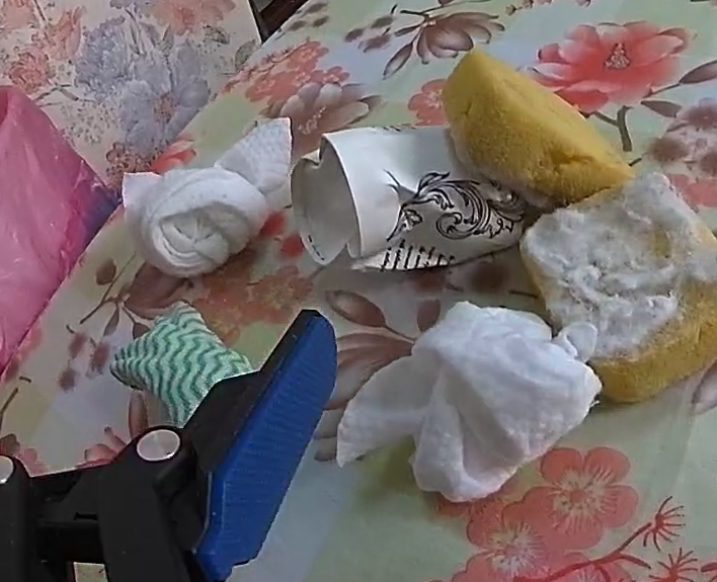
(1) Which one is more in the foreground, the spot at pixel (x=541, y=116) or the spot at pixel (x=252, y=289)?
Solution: spot at pixel (x=541, y=116)
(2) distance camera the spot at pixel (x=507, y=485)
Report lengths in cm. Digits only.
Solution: 18.0
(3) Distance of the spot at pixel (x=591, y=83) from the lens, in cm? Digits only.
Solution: 26.2
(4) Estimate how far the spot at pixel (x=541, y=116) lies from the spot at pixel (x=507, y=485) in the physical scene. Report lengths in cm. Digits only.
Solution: 11.5
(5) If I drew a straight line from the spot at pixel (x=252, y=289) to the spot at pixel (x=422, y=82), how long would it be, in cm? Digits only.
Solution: 14.1
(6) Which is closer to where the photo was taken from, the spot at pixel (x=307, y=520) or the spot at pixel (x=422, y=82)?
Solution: spot at pixel (x=307, y=520)
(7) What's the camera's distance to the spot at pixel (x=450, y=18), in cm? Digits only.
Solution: 34.3
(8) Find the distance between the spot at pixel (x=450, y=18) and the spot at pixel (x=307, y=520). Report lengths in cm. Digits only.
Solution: 28.5
